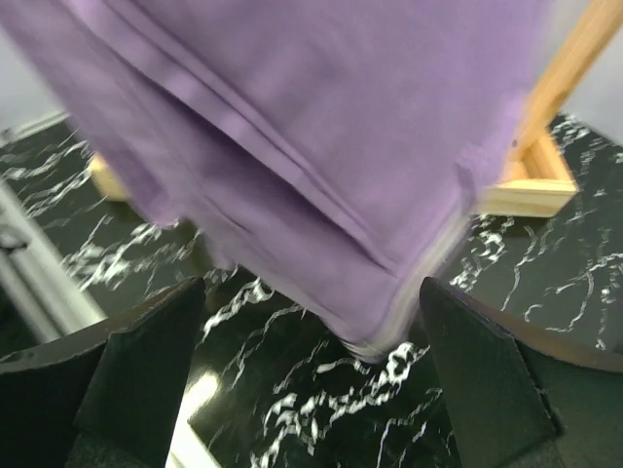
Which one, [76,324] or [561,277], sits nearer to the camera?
[76,324]

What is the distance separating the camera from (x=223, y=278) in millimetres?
410

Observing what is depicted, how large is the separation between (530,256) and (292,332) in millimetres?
301

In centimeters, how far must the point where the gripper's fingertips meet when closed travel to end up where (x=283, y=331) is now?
24.7

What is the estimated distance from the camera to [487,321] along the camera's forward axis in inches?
3.81

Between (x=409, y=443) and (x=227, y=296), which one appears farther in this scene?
(x=227, y=296)

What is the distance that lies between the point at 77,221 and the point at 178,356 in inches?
15.45

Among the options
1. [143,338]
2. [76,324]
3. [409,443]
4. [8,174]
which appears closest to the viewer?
[143,338]

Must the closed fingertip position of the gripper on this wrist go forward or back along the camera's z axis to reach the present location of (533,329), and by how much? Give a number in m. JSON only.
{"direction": "back", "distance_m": 0.056}

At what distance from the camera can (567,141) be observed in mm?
585

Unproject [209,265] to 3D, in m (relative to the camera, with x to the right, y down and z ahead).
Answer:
(-0.116, 0.030, 0.417)

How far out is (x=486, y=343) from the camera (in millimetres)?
93

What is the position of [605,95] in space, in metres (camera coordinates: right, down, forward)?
(0.439, -0.216, 0.569)

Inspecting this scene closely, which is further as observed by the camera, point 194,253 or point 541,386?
point 194,253

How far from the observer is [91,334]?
9.0cm

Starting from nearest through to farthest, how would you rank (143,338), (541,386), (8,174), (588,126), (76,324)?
(541,386) < (143,338) < (76,324) < (8,174) < (588,126)

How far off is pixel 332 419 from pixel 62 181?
420 millimetres

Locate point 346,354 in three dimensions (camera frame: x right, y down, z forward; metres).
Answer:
(0.030, 0.114, 0.375)

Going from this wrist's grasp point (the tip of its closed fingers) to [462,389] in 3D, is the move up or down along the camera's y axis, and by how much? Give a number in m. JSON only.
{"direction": "down", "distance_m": 0.024}

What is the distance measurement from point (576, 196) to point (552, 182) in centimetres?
9.8

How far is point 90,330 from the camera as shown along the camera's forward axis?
3.68 inches

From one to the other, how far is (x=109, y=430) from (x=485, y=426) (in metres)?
0.088

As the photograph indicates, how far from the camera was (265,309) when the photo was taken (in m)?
0.394

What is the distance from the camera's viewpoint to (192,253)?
0.424 m

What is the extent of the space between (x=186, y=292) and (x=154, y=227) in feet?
1.121

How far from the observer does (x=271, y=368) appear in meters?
0.362

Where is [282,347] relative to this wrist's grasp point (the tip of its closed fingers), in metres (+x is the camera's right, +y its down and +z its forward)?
(-0.030, 0.088, 0.225)
